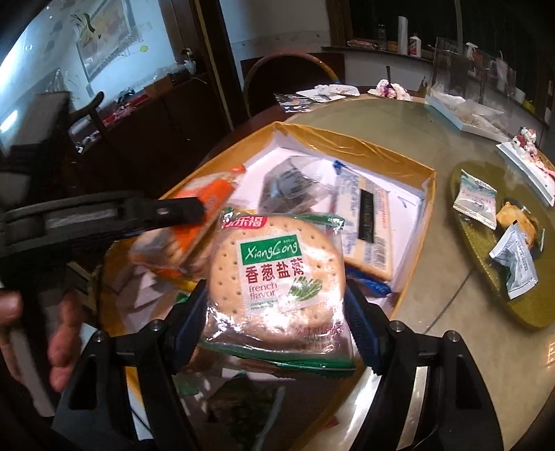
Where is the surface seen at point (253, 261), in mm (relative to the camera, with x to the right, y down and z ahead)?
(-11, 16, 106)

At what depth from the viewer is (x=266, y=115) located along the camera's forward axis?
472 millimetres

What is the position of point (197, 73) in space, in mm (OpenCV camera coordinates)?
(-460, -918, 954)

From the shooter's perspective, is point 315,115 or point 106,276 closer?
point 106,276

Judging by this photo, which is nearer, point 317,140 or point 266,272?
point 266,272

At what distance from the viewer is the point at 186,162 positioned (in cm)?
106.0

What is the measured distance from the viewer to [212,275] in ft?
0.340

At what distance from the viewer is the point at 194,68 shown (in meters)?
0.905

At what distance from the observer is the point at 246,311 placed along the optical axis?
0.308 feet

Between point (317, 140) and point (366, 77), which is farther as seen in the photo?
point (366, 77)

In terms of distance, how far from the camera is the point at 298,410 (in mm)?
110

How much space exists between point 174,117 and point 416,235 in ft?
3.703

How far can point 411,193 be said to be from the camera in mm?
202

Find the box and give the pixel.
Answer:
(367,145)

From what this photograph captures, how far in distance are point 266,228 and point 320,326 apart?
59mm

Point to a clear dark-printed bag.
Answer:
(288, 187)

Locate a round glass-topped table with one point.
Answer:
(433, 277)

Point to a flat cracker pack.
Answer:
(367, 236)

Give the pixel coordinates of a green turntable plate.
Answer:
(485, 263)

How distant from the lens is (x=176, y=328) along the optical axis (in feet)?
0.232

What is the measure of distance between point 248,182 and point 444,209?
269 millimetres

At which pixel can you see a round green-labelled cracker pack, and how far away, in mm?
(275,274), 102 mm

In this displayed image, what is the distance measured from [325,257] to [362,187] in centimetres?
10.0
